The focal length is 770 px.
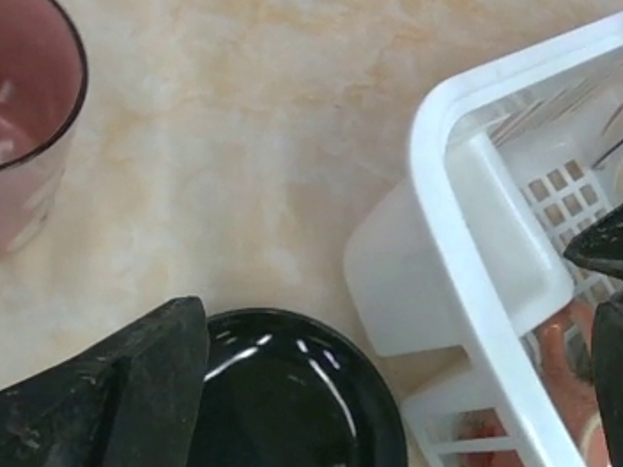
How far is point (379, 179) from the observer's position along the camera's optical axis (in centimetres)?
46.8

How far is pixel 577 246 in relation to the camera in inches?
14.83

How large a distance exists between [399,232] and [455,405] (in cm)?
8.6

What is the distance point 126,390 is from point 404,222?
0.795 feet

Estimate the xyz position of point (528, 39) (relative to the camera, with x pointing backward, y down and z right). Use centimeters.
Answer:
(-56.2, -14.7, 16.5)

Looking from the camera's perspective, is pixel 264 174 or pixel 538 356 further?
pixel 264 174

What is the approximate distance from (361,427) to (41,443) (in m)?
0.323

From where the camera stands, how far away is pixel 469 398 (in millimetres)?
337

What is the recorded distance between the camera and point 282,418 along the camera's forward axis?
38.6 cm

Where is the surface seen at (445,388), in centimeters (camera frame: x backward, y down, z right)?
(-35.7, 7.3, 6.4)

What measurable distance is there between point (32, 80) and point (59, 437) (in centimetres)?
27.3

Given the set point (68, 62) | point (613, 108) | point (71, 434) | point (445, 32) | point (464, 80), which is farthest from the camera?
point (445, 32)

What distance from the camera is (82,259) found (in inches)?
15.19

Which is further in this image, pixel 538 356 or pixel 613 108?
pixel 613 108

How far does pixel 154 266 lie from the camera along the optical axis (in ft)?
1.308

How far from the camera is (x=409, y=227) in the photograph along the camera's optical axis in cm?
33.7

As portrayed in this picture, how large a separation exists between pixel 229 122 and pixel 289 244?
0.256 ft

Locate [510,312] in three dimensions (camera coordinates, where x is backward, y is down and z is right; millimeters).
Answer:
(-342, 36, 91)

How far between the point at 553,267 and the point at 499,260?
0.084ft

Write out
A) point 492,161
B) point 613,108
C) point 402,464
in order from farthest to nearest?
point 613,108, point 402,464, point 492,161

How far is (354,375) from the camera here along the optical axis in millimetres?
399

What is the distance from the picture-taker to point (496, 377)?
282mm
